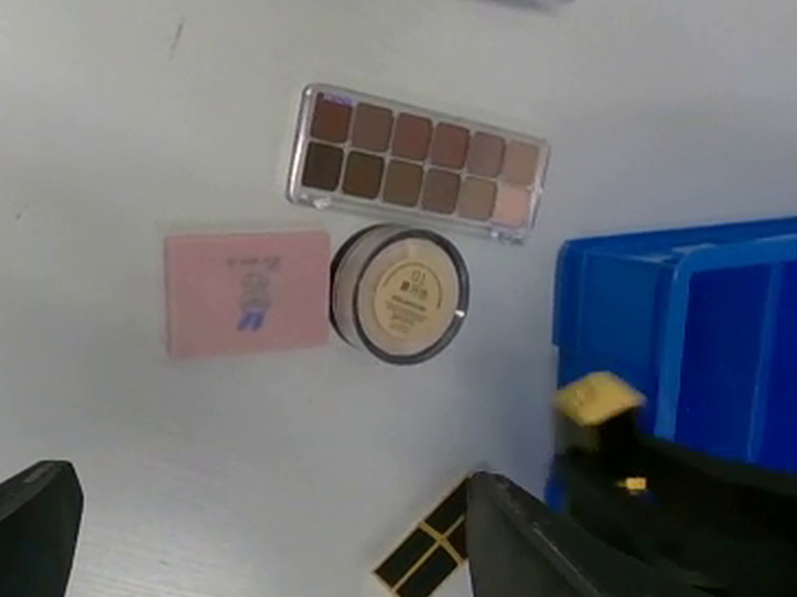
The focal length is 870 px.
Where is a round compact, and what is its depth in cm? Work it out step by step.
Position in the image: (397, 276)
Opposite edges: (400, 228), (400, 364)
Span in pixels = 364 - 228 = 136 px
Real span ≈ 6.1 cm
Depth = focal length * real span / span in pixels = 870 * 6.1 / 136 = 39.0 cm
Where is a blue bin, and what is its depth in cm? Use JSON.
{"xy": [782, 342], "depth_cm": 52.2}
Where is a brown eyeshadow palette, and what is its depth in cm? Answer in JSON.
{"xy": [373, 155], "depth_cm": 38.6}
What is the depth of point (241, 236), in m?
0.371
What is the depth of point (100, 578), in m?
0.389
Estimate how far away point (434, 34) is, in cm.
38.6
